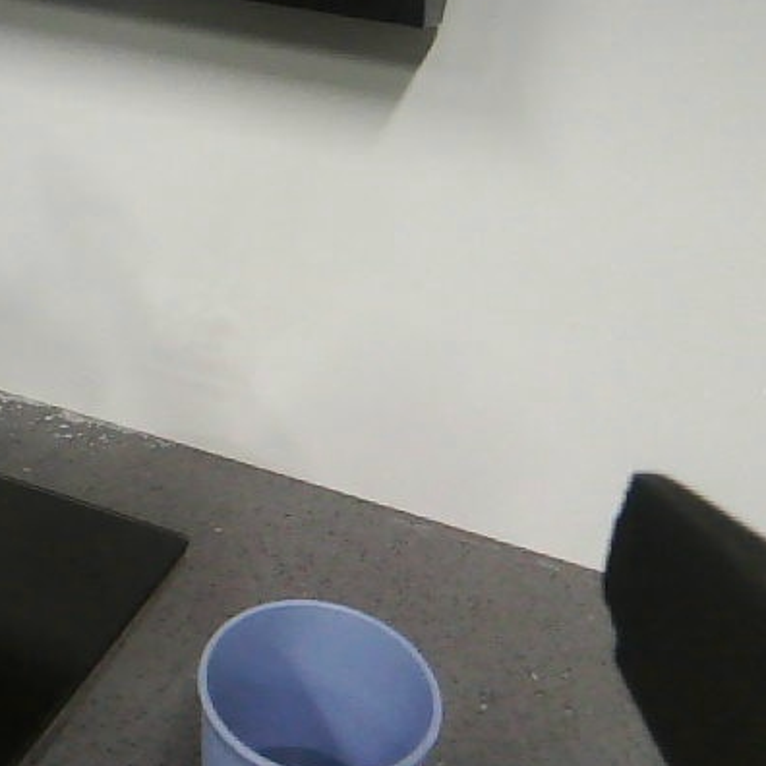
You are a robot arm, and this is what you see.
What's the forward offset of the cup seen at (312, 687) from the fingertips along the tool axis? 195 millimeters
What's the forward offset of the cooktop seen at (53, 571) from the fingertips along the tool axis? 329 millimeters
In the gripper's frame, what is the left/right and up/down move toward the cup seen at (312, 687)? Right 14 millimeters, then down 205 millimeters
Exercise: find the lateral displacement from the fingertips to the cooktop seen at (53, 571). Left 119 millimeters
